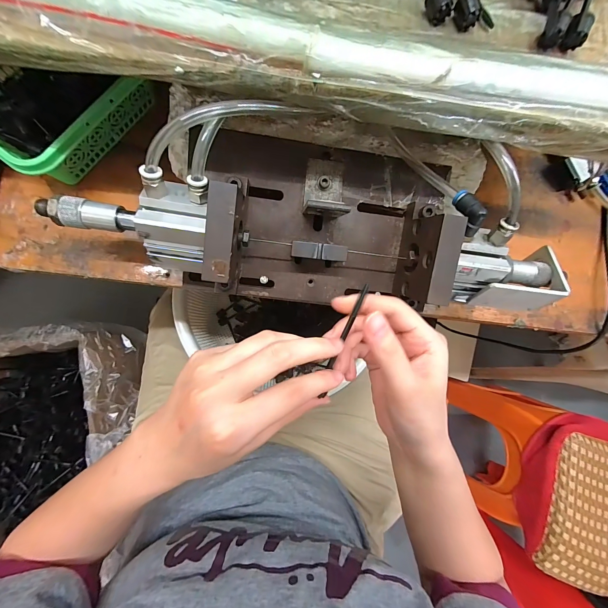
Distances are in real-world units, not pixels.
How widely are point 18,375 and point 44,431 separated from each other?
186 millimetres

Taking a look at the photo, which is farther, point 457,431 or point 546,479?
point 457,431

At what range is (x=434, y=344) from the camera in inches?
7.90

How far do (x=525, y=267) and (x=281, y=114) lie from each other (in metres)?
0.27

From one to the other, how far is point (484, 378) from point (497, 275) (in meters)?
0.99

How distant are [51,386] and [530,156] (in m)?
0.99

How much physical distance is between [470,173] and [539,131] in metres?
0.09

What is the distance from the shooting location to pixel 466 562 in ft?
0.81

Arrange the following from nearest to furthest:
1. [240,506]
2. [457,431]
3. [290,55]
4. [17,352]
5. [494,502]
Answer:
[290,55]
[240,506]
[17,352]
[494,502]
[457,431]

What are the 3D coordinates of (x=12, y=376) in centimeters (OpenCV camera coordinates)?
(-67.2, 16.7, 65.4)

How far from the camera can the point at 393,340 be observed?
18.1 centimetres

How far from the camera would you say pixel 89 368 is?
0.51 metres

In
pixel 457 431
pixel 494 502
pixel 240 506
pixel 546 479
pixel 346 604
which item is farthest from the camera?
pixel 457 431

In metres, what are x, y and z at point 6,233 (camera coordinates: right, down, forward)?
(-0.291, -0.069, 0.277)

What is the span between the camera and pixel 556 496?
1.819ft

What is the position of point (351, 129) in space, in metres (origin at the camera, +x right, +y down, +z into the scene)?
(0.046, -0.170, 0.277)

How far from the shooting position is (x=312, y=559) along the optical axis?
0.22 meters

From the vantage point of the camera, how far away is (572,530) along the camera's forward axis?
0.54m

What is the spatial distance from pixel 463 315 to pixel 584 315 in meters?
0.16

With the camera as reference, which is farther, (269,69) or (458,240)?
(458,240)

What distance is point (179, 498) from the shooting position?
0.31 m

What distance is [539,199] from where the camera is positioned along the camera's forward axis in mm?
357

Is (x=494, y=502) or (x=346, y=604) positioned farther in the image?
(x=494, y=502)
